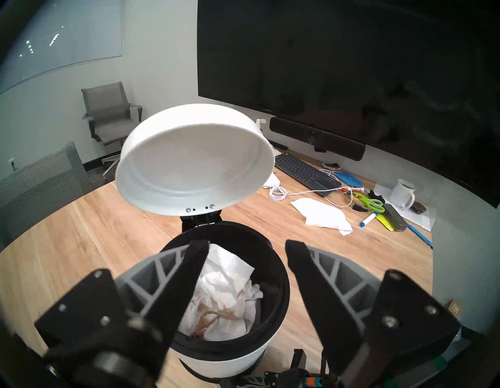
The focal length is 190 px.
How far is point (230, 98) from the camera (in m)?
1.048
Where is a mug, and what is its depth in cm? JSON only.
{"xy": [401, 197], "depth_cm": 71.8}
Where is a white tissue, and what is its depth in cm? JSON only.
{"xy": [318, 213], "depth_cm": 65.2}
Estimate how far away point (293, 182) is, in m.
0.830
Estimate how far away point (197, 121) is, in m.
0.141
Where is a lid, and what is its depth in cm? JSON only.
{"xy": [193, 159], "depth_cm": 23.5}
